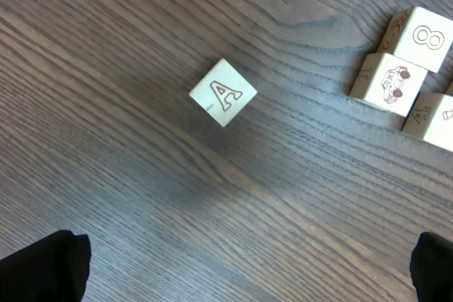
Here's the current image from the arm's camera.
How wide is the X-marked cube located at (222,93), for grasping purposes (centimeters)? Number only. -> 2.9
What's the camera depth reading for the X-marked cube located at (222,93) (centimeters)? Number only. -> 19.6
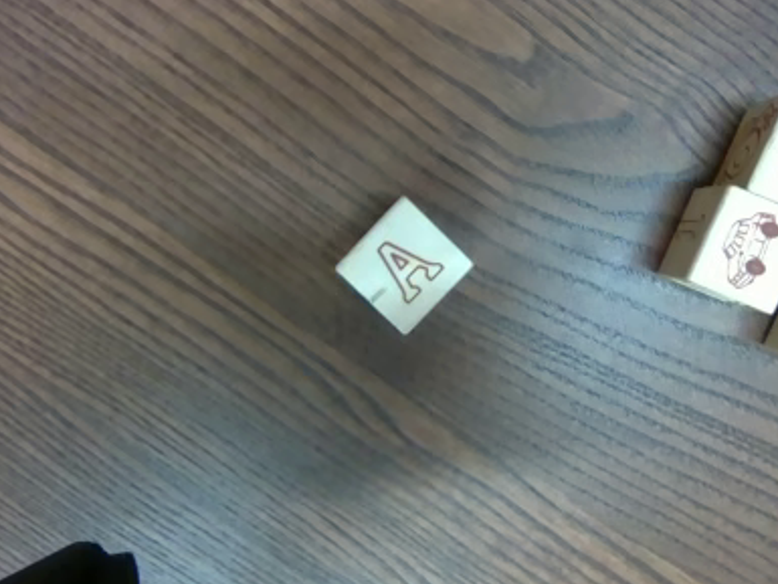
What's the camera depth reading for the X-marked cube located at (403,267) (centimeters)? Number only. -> 19.4
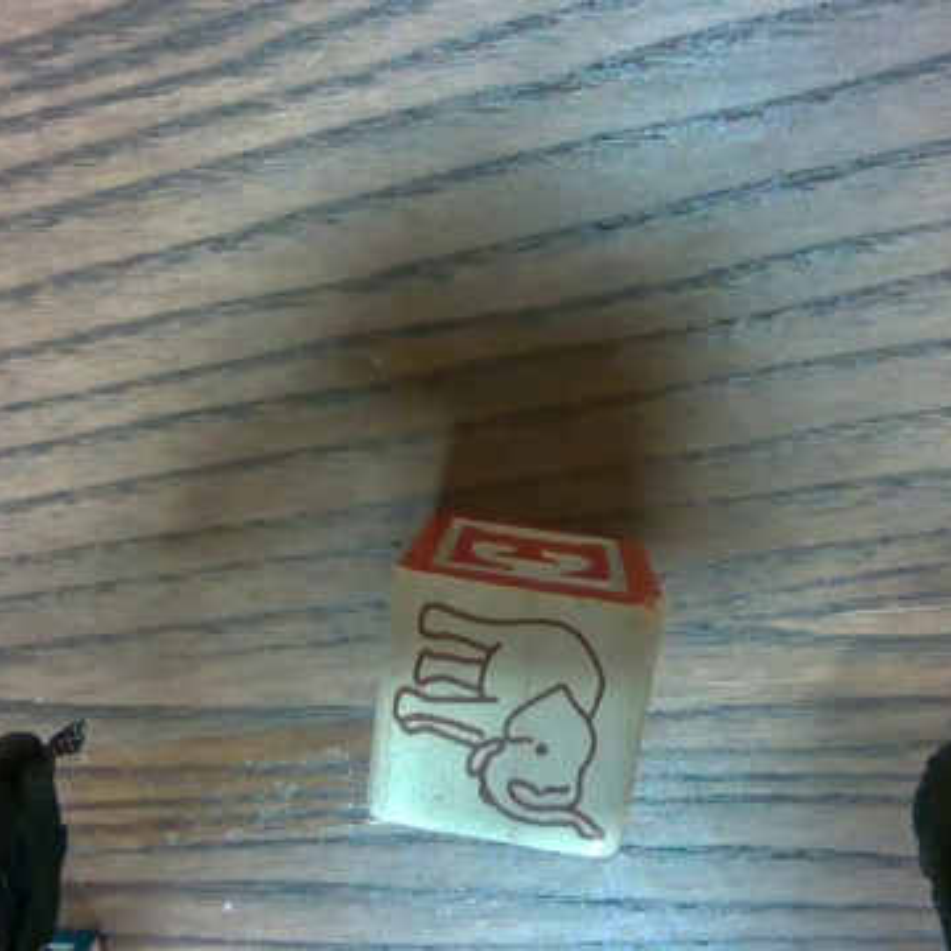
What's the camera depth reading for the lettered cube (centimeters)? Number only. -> 9.3
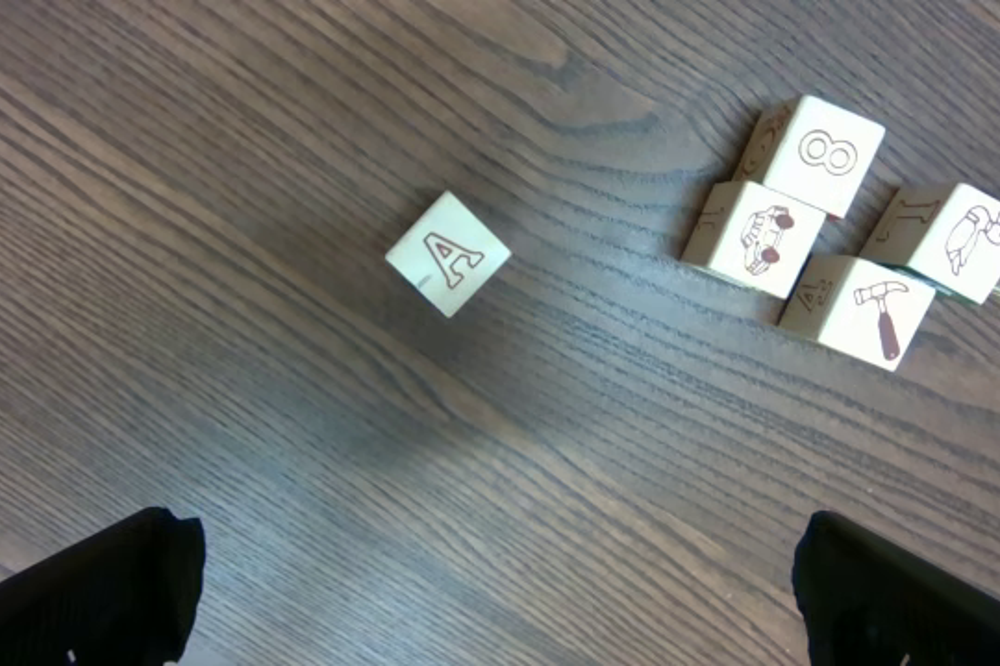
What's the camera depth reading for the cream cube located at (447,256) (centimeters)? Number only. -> 19.3
